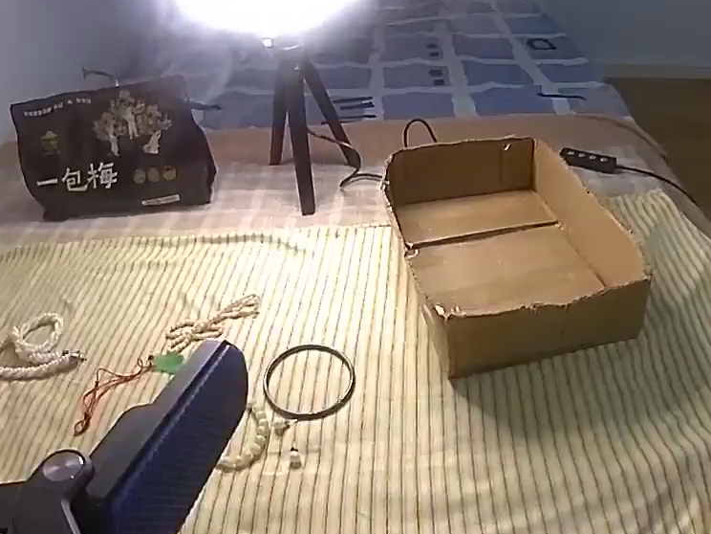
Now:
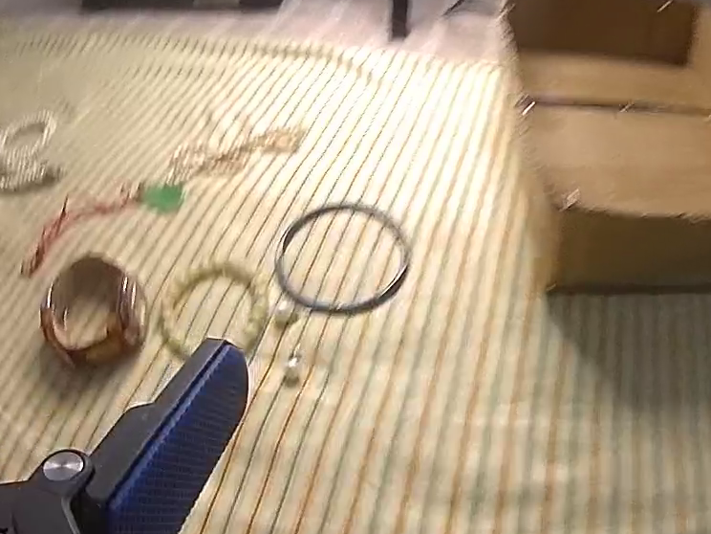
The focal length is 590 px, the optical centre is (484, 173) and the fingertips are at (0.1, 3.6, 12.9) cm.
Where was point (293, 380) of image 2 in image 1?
[296, 464]
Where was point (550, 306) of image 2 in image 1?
[455, 385]
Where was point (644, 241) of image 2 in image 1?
[507, 329]
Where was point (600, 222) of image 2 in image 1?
[472, 323]
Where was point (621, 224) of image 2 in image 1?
[487, 321]
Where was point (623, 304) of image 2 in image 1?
[505, 374]
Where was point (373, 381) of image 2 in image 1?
[349, 454]
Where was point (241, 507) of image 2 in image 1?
out of view
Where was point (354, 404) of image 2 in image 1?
[340, 471]
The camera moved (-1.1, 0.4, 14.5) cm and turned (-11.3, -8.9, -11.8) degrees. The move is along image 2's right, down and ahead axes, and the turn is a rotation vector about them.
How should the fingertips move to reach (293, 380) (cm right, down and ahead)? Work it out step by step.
Same point in image 1: (296, 464)
Lens distortion: too large to triangulate
Estimated depth ≈ 24.3 cm
Right of the camera ≈ -8.6 cm
Down from the camera ≈ 9.2 cm
Offset = (right, down, depth) - fingertips = (-8.6, 9.2, 24.3) - (0.1, 3.6, 12.9) = (-8.7, 5.6, 11.4) cm
Would the fingertips close on that exact spot? no
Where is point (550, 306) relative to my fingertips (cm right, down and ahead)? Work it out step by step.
Same point in image 1: (455, 385)
Lens distortion: too large to triangulate
Estimated depth ≈ 28.8 cm
Right of the camera = (x - centre x) × depth / focal length = (550 - 484) × 28.8 / 590 = 3.2 cm
Down from the camera = (y - centre y) × depth / focal length = (306 - 173) × 28.8 / 590 = 6.5 cm
Offset = (right, down, depth) - fingertips = (3.2, 6.5, 28.8) - (0.1, 3.6, 12.9) = (3.1, 2.9, 15.9) cm
Would the fingertips close on that exact spot? no
